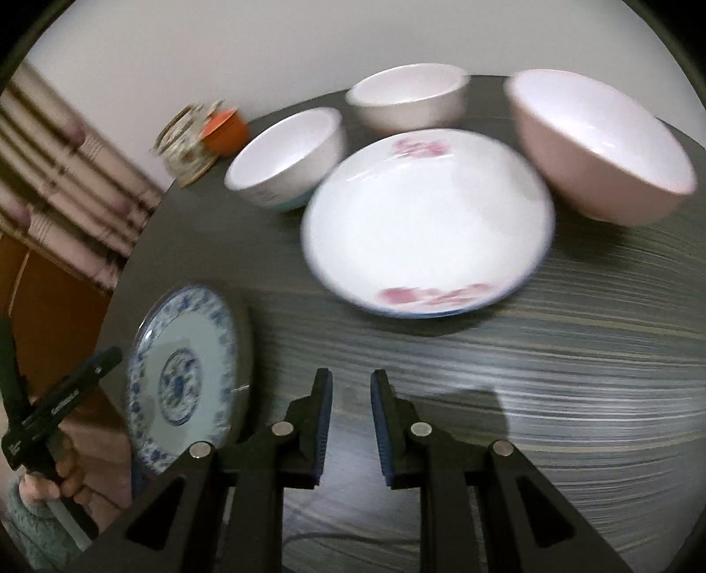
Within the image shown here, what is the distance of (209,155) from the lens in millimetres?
402

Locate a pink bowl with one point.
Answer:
(605, 150)

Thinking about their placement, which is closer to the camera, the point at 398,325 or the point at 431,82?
the point at 398,325

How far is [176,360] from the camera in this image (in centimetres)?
22.4

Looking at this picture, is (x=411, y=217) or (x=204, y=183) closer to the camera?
(x=411, y=217)

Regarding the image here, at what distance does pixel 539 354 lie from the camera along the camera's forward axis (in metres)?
0.13

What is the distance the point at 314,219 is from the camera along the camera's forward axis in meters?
0.20

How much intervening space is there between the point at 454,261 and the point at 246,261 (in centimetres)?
18.9

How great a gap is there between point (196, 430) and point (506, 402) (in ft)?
0.75

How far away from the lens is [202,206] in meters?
0.35

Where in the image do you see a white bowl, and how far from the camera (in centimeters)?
(406, 102), 17.2 centimeters

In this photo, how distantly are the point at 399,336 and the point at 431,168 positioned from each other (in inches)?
5.69

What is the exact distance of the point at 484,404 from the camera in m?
0.13

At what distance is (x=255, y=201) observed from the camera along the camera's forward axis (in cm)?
22.0

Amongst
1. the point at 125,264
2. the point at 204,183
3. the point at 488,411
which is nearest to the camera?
the point at 488,411

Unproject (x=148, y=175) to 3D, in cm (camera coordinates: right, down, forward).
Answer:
(-72.3, -46.9, 69.1)

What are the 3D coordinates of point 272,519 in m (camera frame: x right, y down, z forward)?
(-0.017, 0.047, 0.044)

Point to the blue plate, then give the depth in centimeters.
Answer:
(181, 375), 21.3 centimeters

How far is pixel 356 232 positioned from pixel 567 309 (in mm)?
159

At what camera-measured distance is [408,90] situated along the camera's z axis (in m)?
0.23
